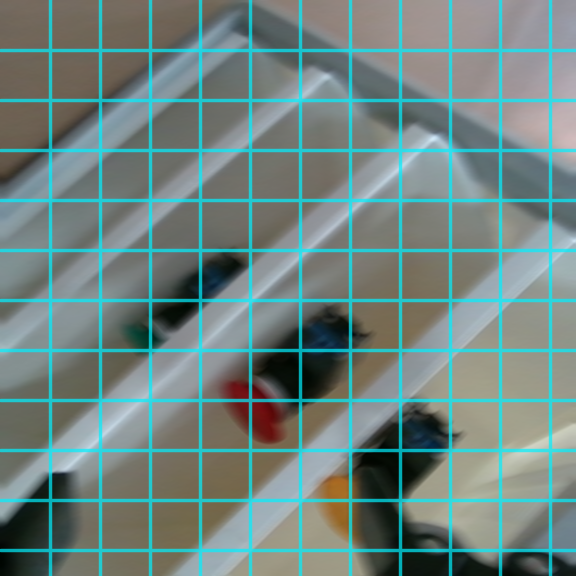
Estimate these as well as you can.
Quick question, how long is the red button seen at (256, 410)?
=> 3.8 centimeters.
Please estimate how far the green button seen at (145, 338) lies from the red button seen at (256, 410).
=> 7.6 centimeters.
